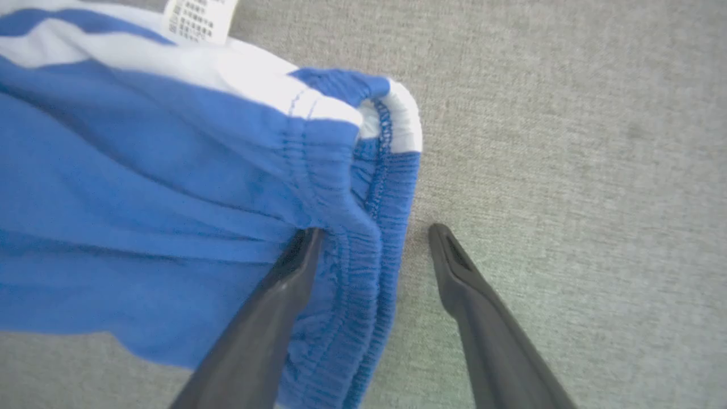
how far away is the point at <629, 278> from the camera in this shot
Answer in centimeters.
About 10.0 cm.
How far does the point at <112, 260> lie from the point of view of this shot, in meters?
About 0.105 m.
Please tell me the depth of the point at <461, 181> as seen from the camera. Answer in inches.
About 4.1 in.
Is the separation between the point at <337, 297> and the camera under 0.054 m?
Nope.
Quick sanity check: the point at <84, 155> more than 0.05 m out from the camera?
Yep.
